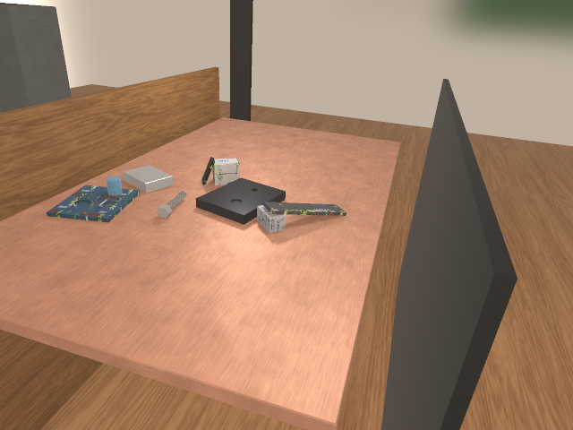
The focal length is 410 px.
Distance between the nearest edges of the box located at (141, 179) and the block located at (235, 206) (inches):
6.2 inches
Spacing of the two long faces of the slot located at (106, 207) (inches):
1.3 inches
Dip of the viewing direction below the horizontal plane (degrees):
27 deg
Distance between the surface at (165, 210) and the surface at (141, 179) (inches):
8.3 inches
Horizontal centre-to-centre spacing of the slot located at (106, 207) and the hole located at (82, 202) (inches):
2.8 inches
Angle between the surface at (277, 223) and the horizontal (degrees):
89 deg
